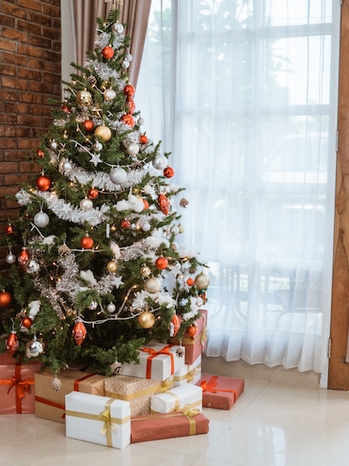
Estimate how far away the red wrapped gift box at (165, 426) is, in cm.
277.1
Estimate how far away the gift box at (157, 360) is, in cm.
291.8
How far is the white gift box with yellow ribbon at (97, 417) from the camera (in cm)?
268.3
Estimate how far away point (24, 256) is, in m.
2.879
